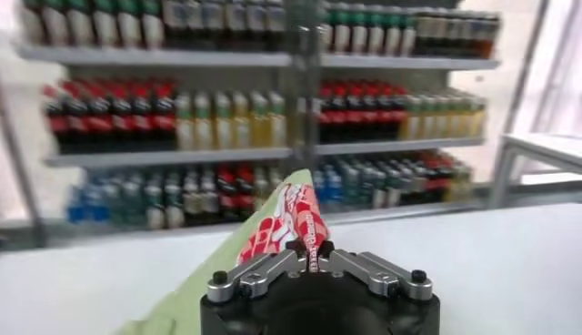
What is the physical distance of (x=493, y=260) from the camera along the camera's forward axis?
49.2 cm

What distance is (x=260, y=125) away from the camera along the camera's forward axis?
47.27 inches

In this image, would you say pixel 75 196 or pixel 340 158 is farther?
pixel 340 158

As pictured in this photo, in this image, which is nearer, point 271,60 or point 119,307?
point 119,307

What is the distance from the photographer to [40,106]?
134.2 cm

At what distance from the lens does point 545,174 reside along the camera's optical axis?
2487 millimetres

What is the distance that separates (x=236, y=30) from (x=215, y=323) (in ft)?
3.681

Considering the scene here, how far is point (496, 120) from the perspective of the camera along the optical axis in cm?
200.2

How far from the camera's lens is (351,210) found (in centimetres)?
141.2

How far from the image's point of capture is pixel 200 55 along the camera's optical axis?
1036mm

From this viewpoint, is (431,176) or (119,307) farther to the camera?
(431,176)

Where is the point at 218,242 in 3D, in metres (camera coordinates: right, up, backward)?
(-0.125, -0.121, -0.516)

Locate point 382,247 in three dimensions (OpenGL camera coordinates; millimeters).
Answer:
(158, -129, -518)

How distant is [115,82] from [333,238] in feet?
3.681

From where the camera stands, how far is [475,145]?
1437mm

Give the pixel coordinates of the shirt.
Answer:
(274, 223)

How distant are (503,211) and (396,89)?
2.727 ft

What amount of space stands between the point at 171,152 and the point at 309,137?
52.8 centimetres
